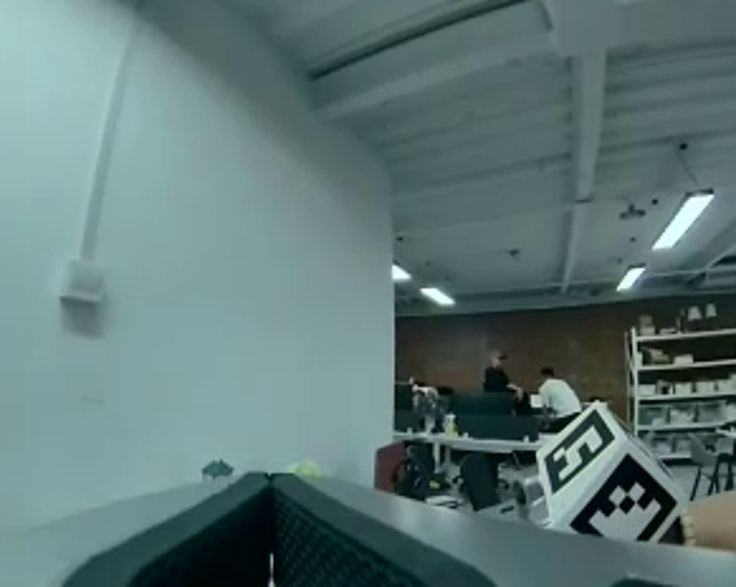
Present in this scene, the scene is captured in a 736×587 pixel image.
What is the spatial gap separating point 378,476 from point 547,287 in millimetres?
4543

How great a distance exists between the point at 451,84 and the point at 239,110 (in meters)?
1.313

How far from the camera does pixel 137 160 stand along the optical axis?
2.871 feet

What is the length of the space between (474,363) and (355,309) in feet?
13.698

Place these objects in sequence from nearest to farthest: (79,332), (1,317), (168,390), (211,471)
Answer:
(1,317) < (79,332) < (211,471) < (168,390)

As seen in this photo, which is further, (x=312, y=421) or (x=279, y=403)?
(x=312, y=421)

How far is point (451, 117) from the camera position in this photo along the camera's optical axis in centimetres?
234.7

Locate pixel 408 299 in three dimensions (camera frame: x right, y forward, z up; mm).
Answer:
(570, 5469, -89)

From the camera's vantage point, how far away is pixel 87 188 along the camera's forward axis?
73.4cm

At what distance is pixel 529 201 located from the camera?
10.869ft

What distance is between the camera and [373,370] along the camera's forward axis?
2.219 meters

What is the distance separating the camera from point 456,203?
360.8 cm

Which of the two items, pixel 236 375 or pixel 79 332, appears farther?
pixel 236 375

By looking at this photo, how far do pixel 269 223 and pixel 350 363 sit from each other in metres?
0.876

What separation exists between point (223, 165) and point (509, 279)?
5120mm

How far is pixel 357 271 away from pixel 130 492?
1.574m

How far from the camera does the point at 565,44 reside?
4.593 feet

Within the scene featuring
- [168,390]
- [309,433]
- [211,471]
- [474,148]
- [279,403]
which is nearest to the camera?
[211,471]

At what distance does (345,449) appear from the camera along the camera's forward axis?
184.1 centimetres

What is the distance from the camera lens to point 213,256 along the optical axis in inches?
44.20

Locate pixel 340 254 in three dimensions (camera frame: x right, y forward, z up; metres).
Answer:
(-0.137, 1.939, 0.199)

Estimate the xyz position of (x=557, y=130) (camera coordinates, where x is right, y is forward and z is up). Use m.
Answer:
(1.304, 2.449, 1.065)
